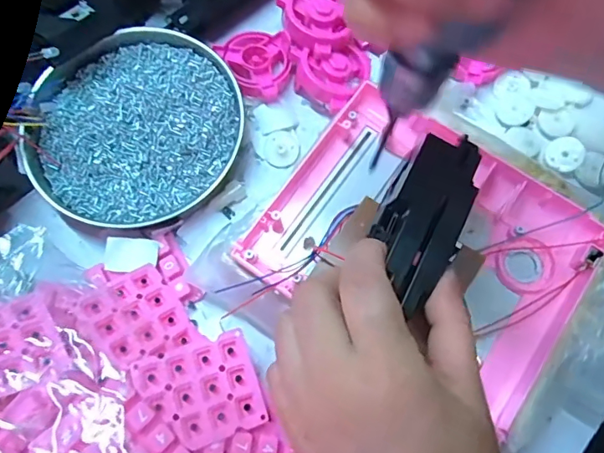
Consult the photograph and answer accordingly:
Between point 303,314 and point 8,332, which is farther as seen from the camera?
point 8,332

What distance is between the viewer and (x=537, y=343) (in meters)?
0.25

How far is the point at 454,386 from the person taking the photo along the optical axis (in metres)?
0.20

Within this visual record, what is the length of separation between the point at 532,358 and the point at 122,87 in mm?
289

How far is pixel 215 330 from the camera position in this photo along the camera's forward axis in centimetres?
28.5

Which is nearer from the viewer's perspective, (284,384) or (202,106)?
(284,384)

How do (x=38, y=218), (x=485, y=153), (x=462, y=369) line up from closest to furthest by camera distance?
(x=462, y=369) → (x=485, y=153) → (x=38, y=218)

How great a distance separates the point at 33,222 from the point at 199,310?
12.1cm

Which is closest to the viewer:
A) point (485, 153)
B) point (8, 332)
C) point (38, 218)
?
point (8, 332)

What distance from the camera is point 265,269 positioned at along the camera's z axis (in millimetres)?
260

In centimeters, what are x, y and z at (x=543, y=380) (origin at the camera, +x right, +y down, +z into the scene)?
(12.2, 7.8, 24.2)

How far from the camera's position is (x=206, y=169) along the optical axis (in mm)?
304

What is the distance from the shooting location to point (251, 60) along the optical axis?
0.32 meters

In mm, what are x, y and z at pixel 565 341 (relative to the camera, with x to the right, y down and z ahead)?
(135, 59, 245)

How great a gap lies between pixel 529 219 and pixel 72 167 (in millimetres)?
275

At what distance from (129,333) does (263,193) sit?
0.12 metres

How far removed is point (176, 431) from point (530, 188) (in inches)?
9.02

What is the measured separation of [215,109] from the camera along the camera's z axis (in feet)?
1.00

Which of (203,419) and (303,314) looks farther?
(203,419)

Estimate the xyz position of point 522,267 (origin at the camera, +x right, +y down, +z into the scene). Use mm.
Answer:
(123, 23, 267)

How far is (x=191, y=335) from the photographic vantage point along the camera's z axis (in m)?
0.27

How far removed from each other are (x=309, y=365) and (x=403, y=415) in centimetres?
4.3

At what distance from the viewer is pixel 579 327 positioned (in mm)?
249
